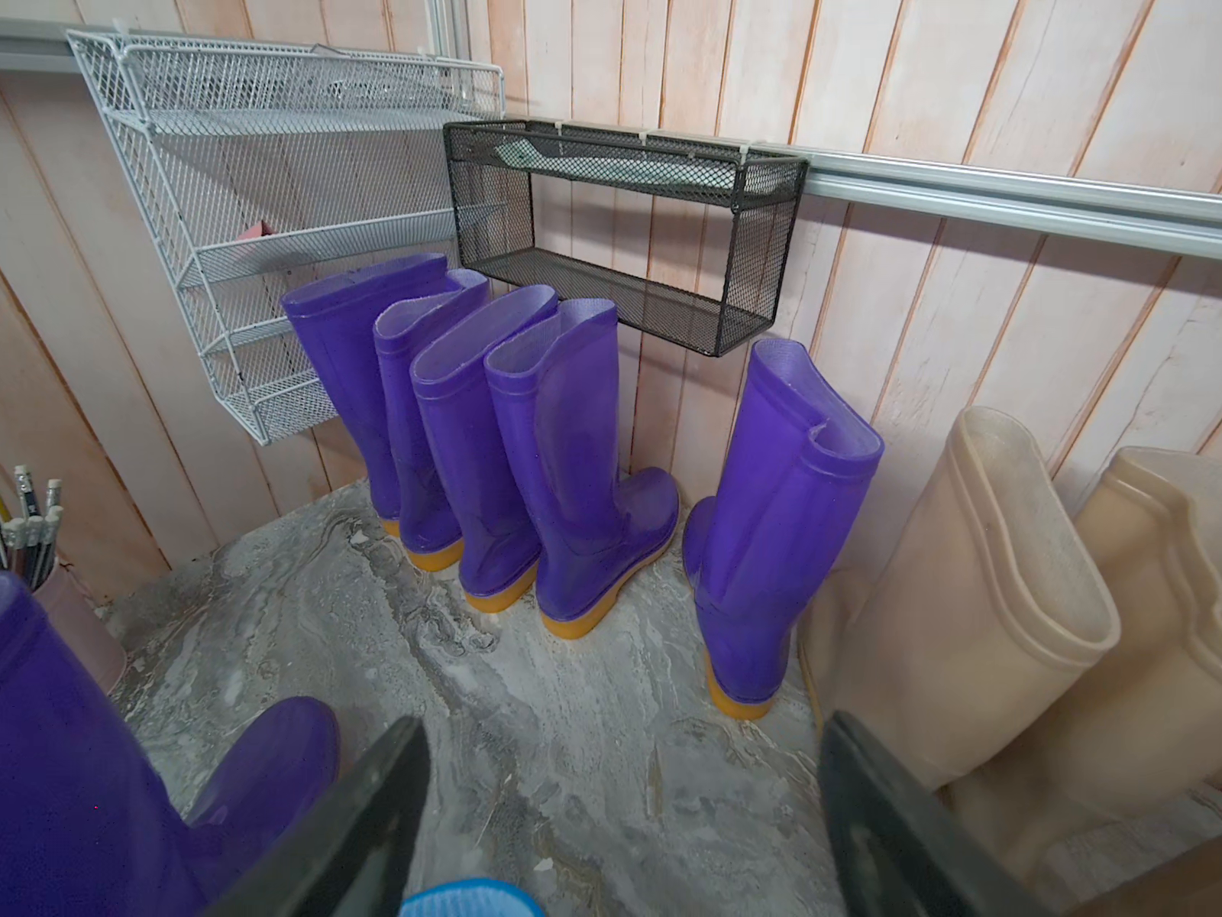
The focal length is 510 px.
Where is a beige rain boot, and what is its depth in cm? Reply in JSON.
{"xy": [985, 622], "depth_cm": 23.9}
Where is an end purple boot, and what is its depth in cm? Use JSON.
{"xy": [766, 533], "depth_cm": 33.3}
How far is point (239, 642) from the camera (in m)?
0.48
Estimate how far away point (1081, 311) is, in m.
0.39
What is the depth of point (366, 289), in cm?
47.3
